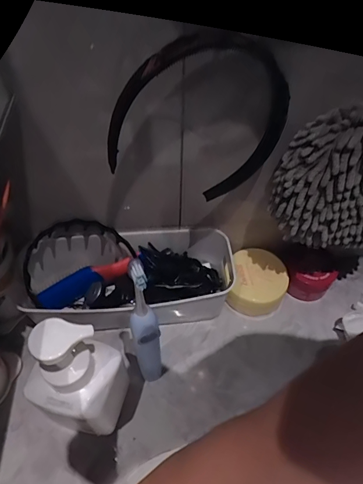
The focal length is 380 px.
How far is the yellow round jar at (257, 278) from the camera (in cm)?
52.1
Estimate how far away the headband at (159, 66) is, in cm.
35.0
